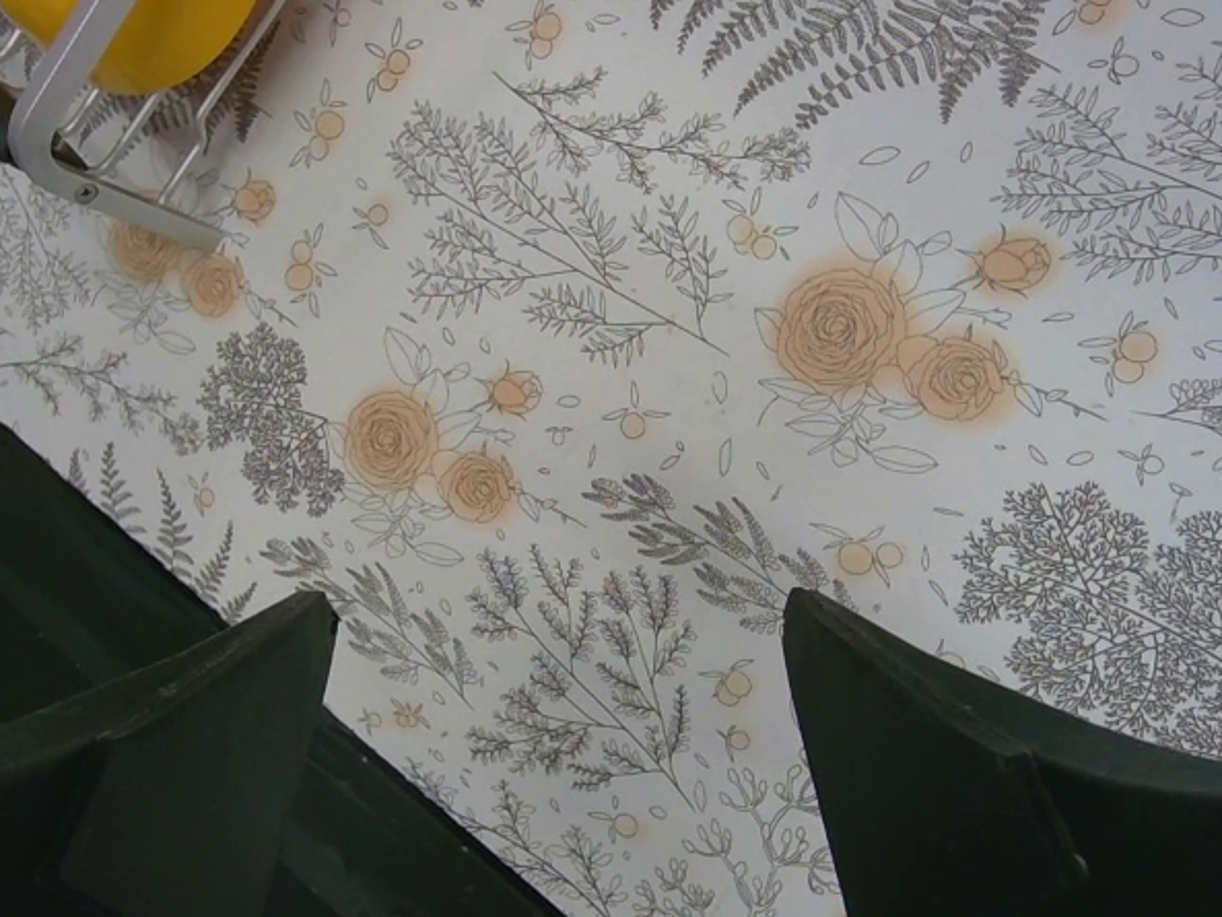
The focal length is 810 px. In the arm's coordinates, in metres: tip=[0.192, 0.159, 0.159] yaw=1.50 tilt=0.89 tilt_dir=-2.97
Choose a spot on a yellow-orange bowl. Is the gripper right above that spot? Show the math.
Yellow-orange bowl: pixel (128, 34)
Going straight down, the gripper lands at: (677, 550)
Gap right in the picture ≈ -0.161 m
Gap up in the picture ≈ 0.167 m
Picture right, in the arm's axes = (cos(yaw), sin(yaw)) = (cos(1.50), sin(1.50)) = (0.071, 0.997)
Picture up, in the arm's axes = (-sin(yaw), cos(yaw)) = (-0.997, 0.071)
Move = gap right × picture right + gap up × picture up = -0.161 × (0.071, 0.997) + 0.167 × (-0.997, 0.071) = (-0.178, -0.149) m
New position = tip + move = (0.192, 0.159) + (-0.178, -0.149) = (0.014, 0.010) m
Length of the move = √((-0.178)² + (-0.149)²) = 0.232 m
Lined up (within 0.02 m)? 0.232 ≥ 0.02, so no
